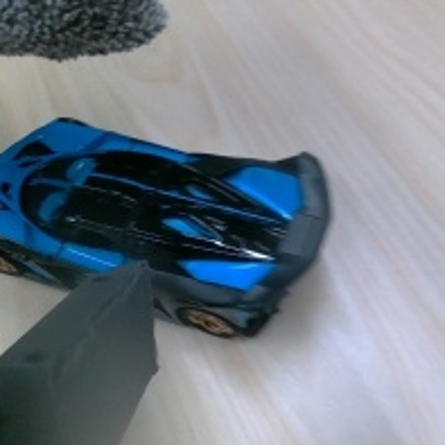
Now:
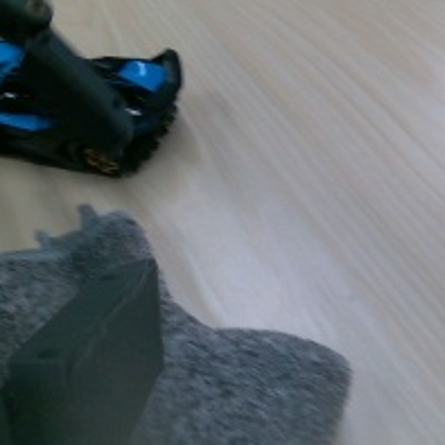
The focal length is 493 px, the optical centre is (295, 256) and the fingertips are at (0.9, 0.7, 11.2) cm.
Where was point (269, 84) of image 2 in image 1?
[429, 192]
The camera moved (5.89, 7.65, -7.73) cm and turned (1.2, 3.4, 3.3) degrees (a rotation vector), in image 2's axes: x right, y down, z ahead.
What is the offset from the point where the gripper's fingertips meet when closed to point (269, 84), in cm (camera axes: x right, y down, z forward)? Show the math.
Same point in image 1: (429, 192)
Lens distortion: small
With the camera's turn undone = (429, 192) rotated by (-1.2, -3.4, -3.3) degrees = (394, 197)
Parallax in x = 394 - 269 = 125 px
Pixels from centre = 394 - 295 = 99 px
Depth = (focal length · move right - pixels from centre · move ahead) / parallax = (493 · 5.89 - 99 · (-7.73)) / 125 = (2903.77 - (-765.27)) / 125 = 3669.04 / 125 = 29.4 cm
Right of the camera = (x - centre x) · depth / focal length = (269 - 295) · 29.4 / 493 = -1.6 cm
Down from the camera = (y - centre y) · depth / focal length = (84 - 256) · 29.4 / 493 = -10.3 cm
From the fingertips = (right, down, depth) - fingertips = (-1.6, -10.3, 29.4) - (0.9, 0.7, 11.2) = (-2.5, -11.0, 18.2) cm
Between the fingers? no
